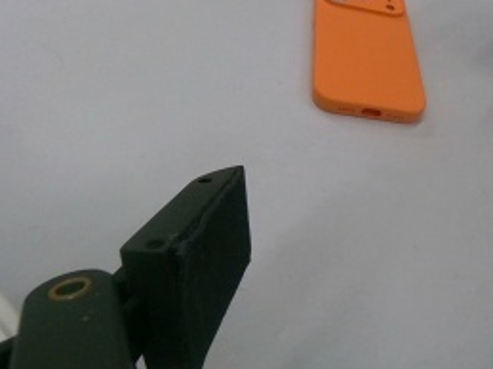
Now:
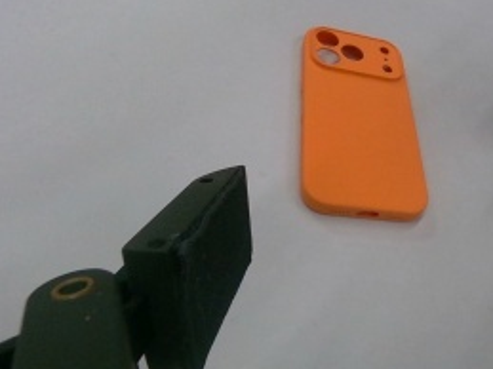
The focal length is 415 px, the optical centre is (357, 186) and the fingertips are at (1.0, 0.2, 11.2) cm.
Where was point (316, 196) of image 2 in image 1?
[326, 95]
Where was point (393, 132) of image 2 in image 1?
[395, 53]
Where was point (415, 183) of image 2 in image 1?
[415, 88]
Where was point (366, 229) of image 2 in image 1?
[370, 125]
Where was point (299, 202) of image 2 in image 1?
[311, 103]
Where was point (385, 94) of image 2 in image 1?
[388, 25]
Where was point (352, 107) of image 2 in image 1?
[358, 34]
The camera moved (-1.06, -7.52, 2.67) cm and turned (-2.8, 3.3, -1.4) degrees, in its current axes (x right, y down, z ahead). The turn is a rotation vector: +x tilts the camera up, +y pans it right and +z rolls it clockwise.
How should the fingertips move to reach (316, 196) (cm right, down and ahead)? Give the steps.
Same point in image 1: (326, 95)
Lens distortion: small
Corrected for the turn = (326, 95) rotated by (2.8, -3.3, 1.4) degrees = (304, 72)
Parallax in y = 72 - 196 = -124 px
Pixels from centre = 72 - 186 = -114 px
Depth = (focal length * move down - pixels from centre * move ahead) / parallax = (415 * (-7.52) - (-114) * 2.67) / (-124) = (-3120.8 - (-304.38)) / (-124) = -2816.42 / (-124) = 22.7 cm
Right of the camera = (x - centre x) * depth / focal length = (316 - 357) * 22.7 / 415 = -2.2 cm
Down from the camera = (y - centre y) * depth / focal length = (196 - 186) * 22.7 / 415 = 0.5 cm
Offset = (right, down, depth) - fingertips = (-2.2, 0.5, 22.7) - (1.0, 0.2, 11.2) = (-3.2, 0.3, 11.5) cm
If I closed now, would that point be between the fingertips? no
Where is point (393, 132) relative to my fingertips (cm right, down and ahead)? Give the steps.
Same point in image 1: (395, 53)
Lens distortion: small
Corrected for the turn = (395, 53) rotated by (2.8, -3.3, 1.4) degrees = (375, 32)
Parallax in y = 32 - 132 = -100 px
Pixels from centre = 32 - 186 = -154 px
Depth = (focal length * move down - pixels from centre * move ahead) / parallax = (415 * (-7.52) - (-154) * 2.67) / (-100) = (-3120.8 - (-411.18)) / (-100) = -2709.62 / (-100) = 27.1 cm
Right of the camera = (x - centre x) * depth / focal length = (393 - 357) * 27.1 / 415 = 2.4 cm
Down from the camera = (y - centre y) * depth / focal length = (132 - 186) * 27.1 / 415 = -3.5 cm
Offset = (right, down, depth) - fingertips = (2.4, -3.5, 27.1) - (1.0, 0.2, 11.2) = (1.4, -3.7, 15.9) cm
If I closed now, would that point be between the fingertips? no
